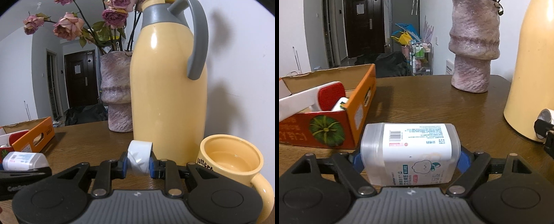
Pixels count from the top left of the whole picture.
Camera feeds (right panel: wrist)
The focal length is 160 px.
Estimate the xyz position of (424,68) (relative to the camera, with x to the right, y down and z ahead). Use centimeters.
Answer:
(10.3, -56.6, 199.3)

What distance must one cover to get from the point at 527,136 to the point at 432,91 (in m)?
0.25

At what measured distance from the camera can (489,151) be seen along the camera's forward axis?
8.52 inches

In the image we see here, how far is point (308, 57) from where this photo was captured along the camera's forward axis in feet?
6.86

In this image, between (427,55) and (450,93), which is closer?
(450,93)

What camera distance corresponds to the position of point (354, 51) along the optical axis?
4.18 metres

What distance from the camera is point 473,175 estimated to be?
0.07 metres

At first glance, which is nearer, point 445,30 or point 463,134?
point 463,134

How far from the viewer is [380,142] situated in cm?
12.1

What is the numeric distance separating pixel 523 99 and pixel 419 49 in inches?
64.98

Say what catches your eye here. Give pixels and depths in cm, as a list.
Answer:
- orange cardboard box [311, 121]: 18.4 cm
- tabletop [434, 109]: 32.2 cm
- cotton-swab box [410, 153]: 11.9 cm
- red-and-white lint brush [306, 101]: 19.8 cm

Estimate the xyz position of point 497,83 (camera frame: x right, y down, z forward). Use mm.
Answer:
(264, -91, 456)

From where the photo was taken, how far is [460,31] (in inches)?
12.62

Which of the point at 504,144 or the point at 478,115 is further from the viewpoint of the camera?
the point at 478,115

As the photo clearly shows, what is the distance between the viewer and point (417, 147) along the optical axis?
121 millimetres

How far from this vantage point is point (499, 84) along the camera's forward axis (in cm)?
44.8

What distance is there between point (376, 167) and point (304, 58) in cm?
289.1

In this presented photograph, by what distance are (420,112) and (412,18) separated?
2764 mm
